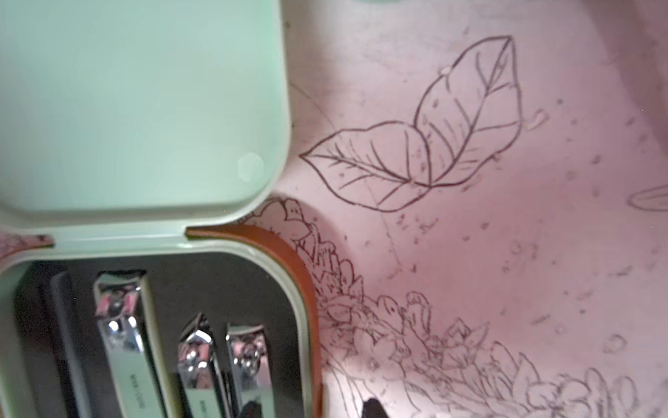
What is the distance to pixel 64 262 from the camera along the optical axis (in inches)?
3.94

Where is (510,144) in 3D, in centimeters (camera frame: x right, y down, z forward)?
(5.1, -1.7, 10.4)

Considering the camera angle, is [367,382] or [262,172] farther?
[367,382]

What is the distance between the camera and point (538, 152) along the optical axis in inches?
4.07

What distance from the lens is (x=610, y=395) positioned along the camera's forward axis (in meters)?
0.11

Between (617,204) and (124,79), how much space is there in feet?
0.47

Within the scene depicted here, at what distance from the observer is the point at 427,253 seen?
4.28 inches

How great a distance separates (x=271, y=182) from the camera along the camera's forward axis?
0.09 m

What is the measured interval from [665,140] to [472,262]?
60 millimetres

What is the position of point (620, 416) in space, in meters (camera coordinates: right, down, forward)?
(0.094, 0.064, 0.113)

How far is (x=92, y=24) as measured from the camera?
8.3cm

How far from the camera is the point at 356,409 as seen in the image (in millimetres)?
117

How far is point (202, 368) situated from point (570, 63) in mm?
137

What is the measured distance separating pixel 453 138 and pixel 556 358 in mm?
75

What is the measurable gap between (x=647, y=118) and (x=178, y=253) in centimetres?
14.0

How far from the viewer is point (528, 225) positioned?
10.6cm

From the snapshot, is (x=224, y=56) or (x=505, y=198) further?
(x=505, y=198)

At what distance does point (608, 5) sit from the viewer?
0.10m

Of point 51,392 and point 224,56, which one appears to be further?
point 51,392

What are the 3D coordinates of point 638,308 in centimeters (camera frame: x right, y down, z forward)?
(9.3, 2.9, 10.8)

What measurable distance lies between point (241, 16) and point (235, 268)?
63mm
